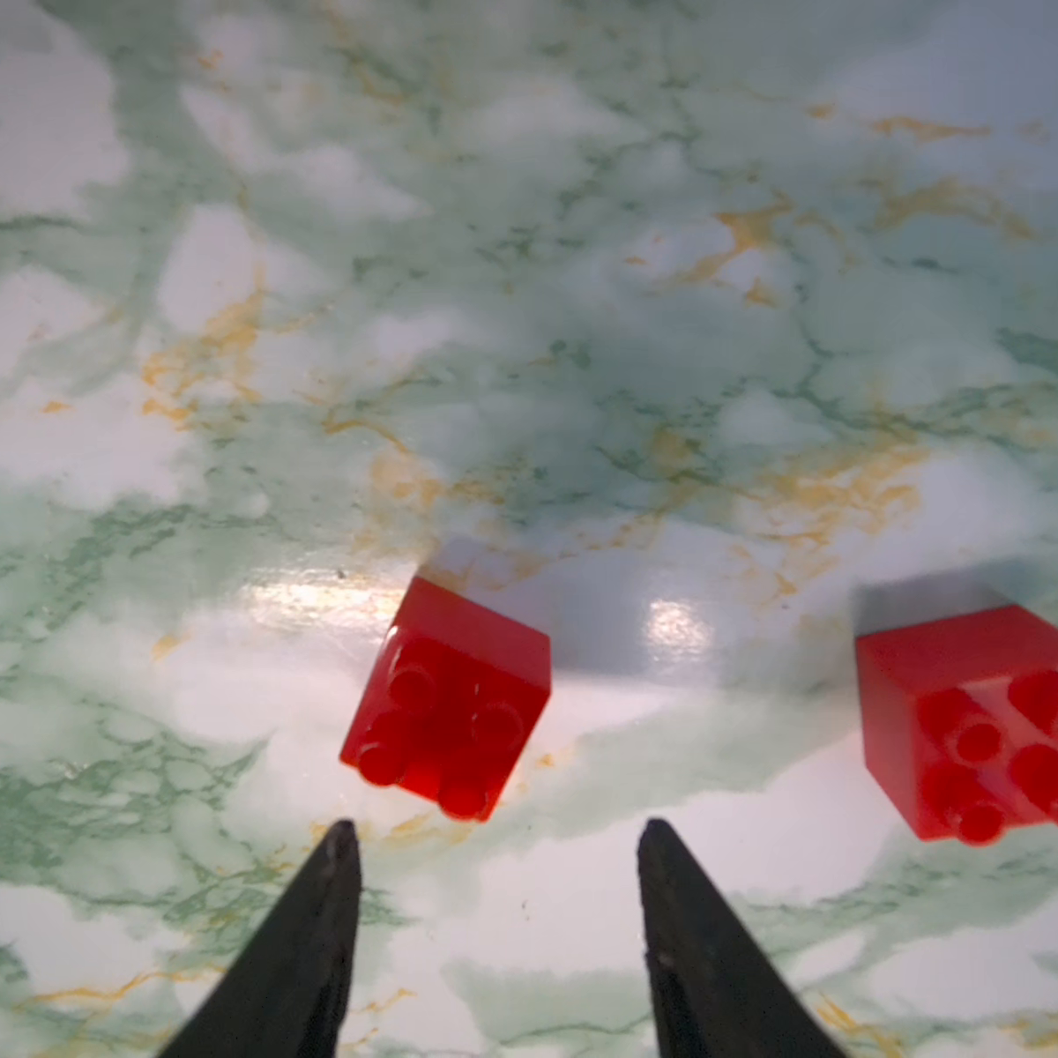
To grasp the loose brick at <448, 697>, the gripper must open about 3.0 centimeters.
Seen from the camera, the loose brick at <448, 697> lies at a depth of 10.6 centimeters.
